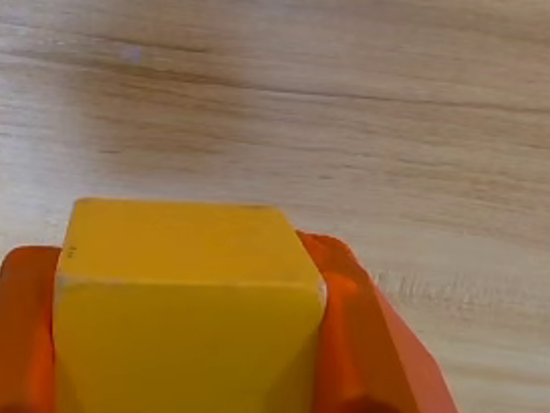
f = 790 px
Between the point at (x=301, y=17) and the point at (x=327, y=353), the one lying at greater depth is the point at (x=301, y=17).
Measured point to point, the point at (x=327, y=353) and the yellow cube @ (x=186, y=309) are 0.02 m apart.
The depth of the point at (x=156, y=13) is 0.19 m.
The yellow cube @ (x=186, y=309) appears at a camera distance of 0.11 m.
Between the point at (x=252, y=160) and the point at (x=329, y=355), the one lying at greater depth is the point at (x=252, y=160).
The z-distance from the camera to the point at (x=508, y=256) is 0.23 m.
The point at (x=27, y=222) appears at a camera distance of 0.20 m.
